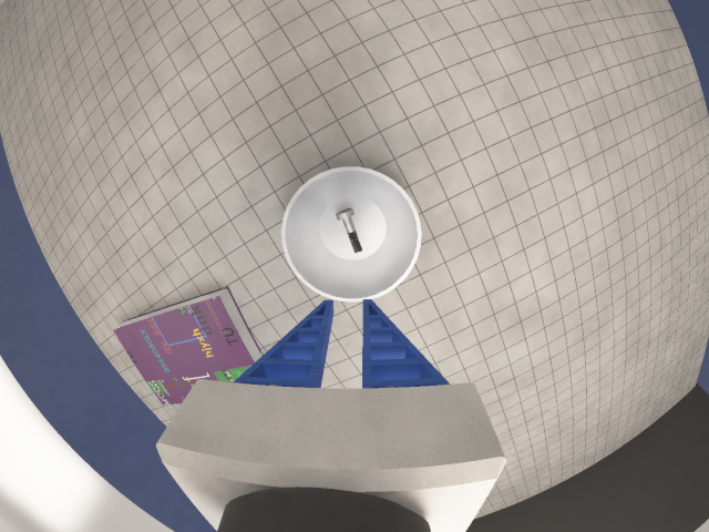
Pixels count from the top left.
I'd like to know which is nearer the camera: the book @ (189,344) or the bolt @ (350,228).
bolt
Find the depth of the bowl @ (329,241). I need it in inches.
10.7
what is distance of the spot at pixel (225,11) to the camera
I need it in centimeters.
20.0
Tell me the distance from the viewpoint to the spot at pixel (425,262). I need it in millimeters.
279
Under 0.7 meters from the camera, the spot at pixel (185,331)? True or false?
True.
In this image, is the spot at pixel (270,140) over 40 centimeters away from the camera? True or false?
False.
